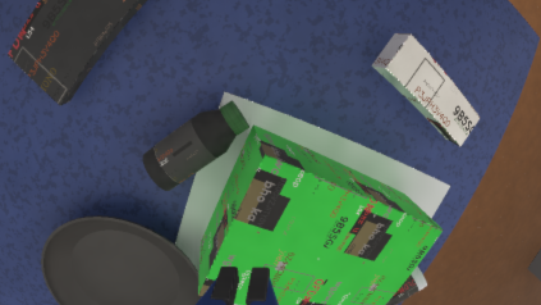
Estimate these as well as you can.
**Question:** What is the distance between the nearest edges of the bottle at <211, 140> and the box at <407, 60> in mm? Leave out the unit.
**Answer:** 143

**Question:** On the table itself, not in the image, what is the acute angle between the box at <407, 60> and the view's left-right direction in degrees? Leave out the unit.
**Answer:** 34

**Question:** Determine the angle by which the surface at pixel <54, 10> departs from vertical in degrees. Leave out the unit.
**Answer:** 90

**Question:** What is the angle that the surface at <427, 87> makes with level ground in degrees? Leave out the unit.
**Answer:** 0

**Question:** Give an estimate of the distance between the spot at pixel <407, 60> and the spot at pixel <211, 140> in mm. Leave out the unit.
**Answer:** 203

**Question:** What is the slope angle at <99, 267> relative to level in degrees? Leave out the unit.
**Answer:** 0

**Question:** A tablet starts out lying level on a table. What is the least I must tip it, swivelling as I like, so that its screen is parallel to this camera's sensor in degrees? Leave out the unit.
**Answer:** 22

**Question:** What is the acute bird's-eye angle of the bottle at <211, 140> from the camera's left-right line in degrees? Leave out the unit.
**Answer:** 31

